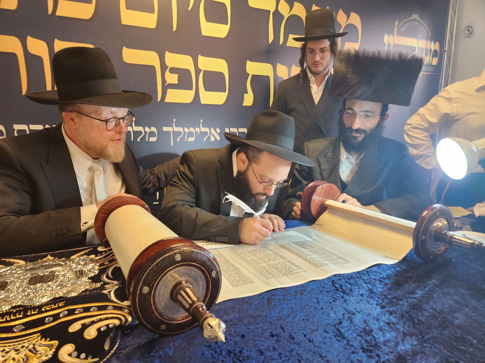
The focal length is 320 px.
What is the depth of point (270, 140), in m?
1.140
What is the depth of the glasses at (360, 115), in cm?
132.7
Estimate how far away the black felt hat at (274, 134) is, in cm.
121.5
